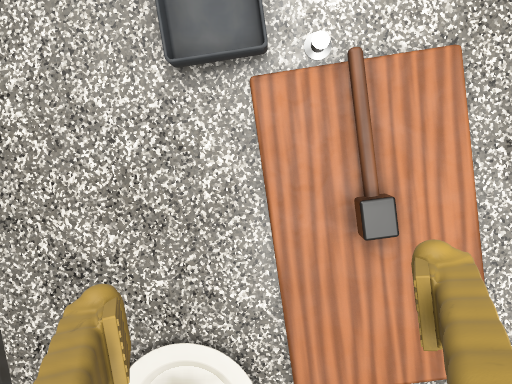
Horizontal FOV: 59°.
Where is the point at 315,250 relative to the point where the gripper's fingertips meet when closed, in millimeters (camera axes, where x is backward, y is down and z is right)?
(-476, 37, 86)

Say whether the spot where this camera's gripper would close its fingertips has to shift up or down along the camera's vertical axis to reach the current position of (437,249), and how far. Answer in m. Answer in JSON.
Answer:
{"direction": "up", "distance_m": 0.028}

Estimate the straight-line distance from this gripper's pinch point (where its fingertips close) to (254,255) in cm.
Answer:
50.0

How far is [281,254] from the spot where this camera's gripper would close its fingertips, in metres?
0.481

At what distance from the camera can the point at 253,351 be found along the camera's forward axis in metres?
0.742

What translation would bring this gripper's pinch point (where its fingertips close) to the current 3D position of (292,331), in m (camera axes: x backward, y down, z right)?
(-0.491, 0.167, 0.052)

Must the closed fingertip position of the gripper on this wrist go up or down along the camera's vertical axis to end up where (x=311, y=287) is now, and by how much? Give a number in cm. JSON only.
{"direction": "down", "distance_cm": 9.6}

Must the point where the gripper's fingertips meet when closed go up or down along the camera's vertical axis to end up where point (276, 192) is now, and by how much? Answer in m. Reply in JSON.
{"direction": "up", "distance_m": 0.054}

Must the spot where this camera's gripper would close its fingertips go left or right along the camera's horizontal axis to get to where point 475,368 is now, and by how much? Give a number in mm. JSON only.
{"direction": "right", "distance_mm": 49}

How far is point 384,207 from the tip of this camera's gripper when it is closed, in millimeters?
455

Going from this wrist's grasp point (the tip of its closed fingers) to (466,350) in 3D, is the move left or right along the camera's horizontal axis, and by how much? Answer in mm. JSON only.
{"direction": "right", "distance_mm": 52}

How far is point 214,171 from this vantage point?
28.02 inches

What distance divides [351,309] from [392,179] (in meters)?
0.214

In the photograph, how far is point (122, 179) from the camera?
717mm

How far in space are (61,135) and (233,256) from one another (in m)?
0.333

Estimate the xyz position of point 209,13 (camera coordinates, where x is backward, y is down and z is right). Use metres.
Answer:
(-0.681, -0.270, -0.070)

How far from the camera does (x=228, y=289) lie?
2.400 feet

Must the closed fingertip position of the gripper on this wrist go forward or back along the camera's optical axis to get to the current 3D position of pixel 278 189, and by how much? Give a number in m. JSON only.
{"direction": "forward", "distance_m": 0.467}

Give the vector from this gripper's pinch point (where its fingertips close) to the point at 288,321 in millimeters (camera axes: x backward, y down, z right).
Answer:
(-489, 151, 45)

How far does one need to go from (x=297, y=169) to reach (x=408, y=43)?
0.833 feet
